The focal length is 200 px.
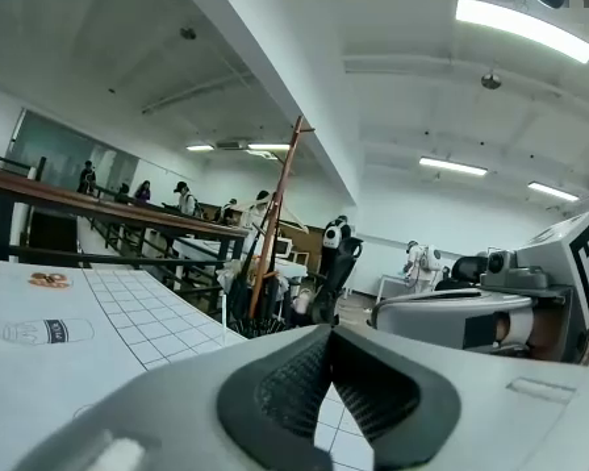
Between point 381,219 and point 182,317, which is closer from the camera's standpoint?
point 182,317

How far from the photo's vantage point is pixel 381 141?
341.9cm

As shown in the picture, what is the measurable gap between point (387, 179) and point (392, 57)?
2.945 meters

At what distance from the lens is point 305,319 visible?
151.6cm

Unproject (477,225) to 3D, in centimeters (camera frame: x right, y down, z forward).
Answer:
(402.6, -19.5, 328.5)

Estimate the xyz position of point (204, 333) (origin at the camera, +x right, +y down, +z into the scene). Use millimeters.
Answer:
(-236, 250, 473)

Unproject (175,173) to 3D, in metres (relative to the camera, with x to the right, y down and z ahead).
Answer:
(-3.772, -1.908, 5.758)

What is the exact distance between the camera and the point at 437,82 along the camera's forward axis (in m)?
1.723

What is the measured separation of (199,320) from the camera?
1.729 feet

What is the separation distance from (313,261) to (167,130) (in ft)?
18.774

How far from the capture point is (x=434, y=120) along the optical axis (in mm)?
2480

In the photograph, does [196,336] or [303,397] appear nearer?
[303,397]

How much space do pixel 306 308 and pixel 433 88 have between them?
3.184 m

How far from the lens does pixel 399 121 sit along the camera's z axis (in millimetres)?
2861

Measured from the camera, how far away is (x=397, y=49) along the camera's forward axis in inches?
64.44

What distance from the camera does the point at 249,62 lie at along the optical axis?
3.690 feet

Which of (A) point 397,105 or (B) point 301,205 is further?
(B) point 301,205

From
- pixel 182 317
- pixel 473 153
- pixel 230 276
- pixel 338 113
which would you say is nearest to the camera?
pixel 182 317

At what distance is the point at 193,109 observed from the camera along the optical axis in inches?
160.51

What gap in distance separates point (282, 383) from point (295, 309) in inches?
62.48

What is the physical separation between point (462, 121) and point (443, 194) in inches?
74.83

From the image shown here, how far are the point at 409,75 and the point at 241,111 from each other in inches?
130.76

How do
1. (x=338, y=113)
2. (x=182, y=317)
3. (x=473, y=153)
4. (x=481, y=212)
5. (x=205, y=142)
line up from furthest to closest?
(x=205, y=142) > (x=481, y=212) > (x=473, y=153) > (x=338, y=113) > (x=182, y=317)
